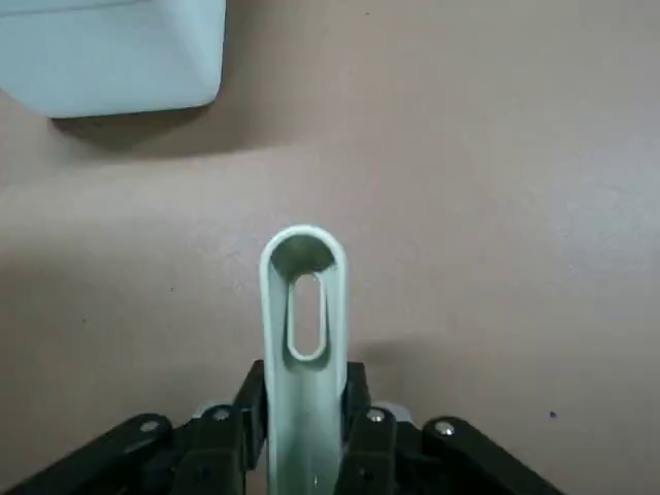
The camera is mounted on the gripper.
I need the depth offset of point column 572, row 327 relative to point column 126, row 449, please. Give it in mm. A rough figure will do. 134
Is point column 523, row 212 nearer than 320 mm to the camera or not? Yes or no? Yes.
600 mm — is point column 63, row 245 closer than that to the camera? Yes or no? Yes.
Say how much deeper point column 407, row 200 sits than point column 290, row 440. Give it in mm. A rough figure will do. 114
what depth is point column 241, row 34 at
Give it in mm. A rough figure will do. 306
